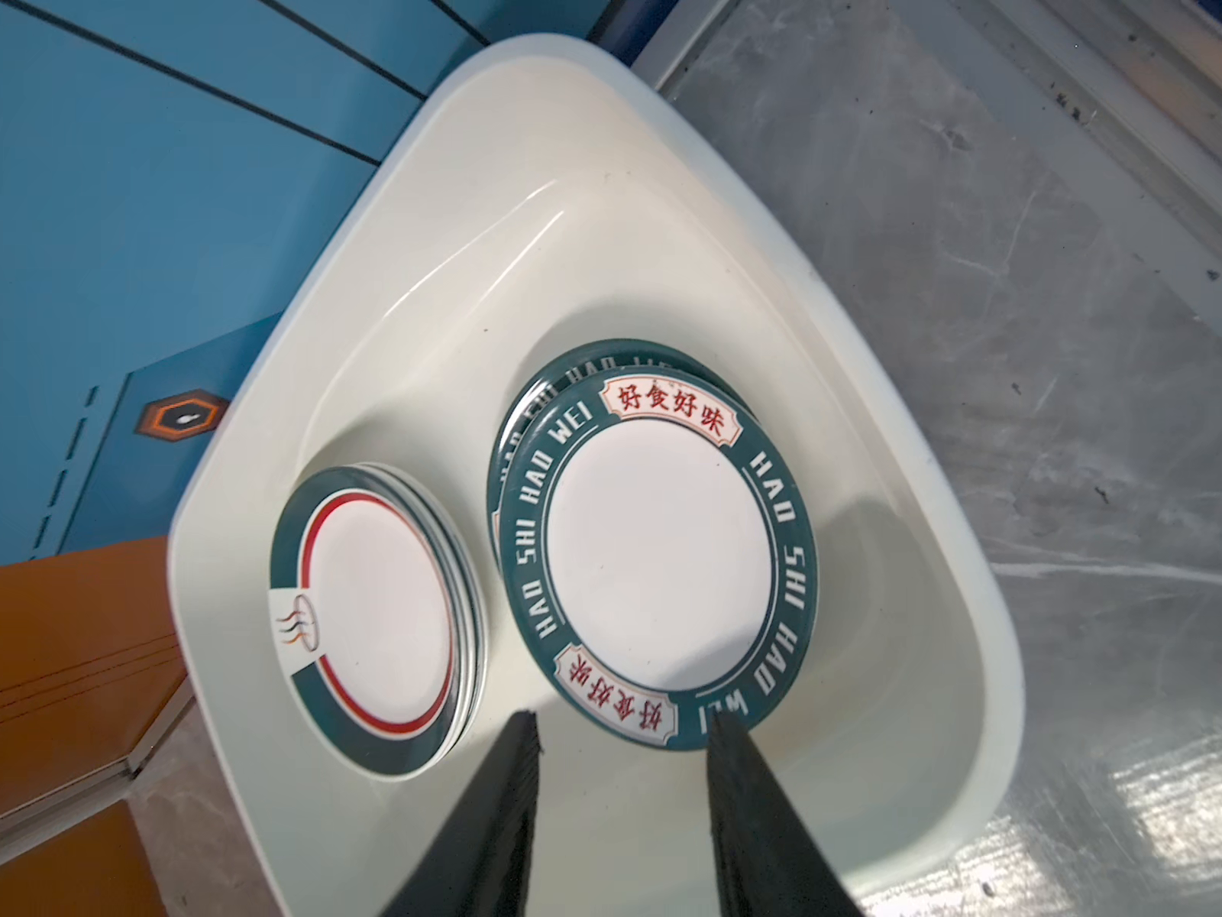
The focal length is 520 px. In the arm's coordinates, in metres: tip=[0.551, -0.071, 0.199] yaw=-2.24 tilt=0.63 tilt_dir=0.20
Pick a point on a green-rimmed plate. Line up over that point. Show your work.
Green-rimmed plate: pixel (656, 545)
Where the gripper would land: (782, 541)
Offset right in the picture ~ -0.067 m
Offset up in the picture ~ -0.014 m
Picture right, in the arm's axes = (cos(yaw), sin(yaw)) = (cos(-2.24), sin(-2.24)) = (-0.620, -0.784)
Picture up, in the arm's axes = (-sin(yaw), cos(yaw)) = (0.784, -0.620)
Move = offset right * picture right + offset up * picture up = -0.067 * (-0.620, -0.784) + (-0.014) * (0.784, -0.620) = (0.031, 0.061) m
New position = tip + move = (0.551, -0.071) + (0.031, 0.061) = (0.582, -0.010) m
Distance to move = sqrt(0.031**2 + 0.061**2) = 0.068 m
Lined up already (within 0.02 m)? 0.068 >= 0.02, so no
